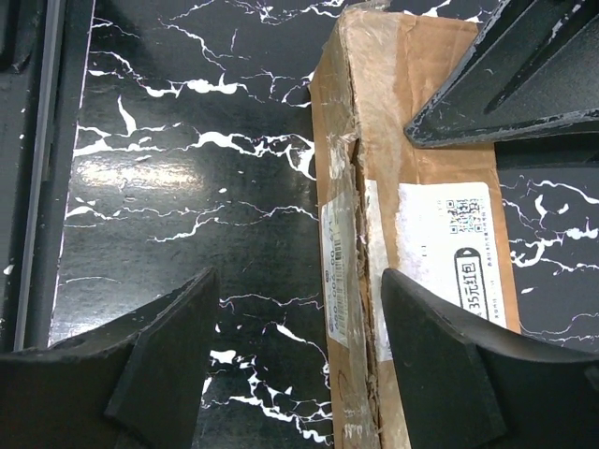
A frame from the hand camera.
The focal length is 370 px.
Input: The box at (384, 168): left or right of the hand?
Output: right
Input: Give the along-axis distance from the fingertip plane to the box at (384, 168). In centimeters, please. Roughly is fine.
Output: 4
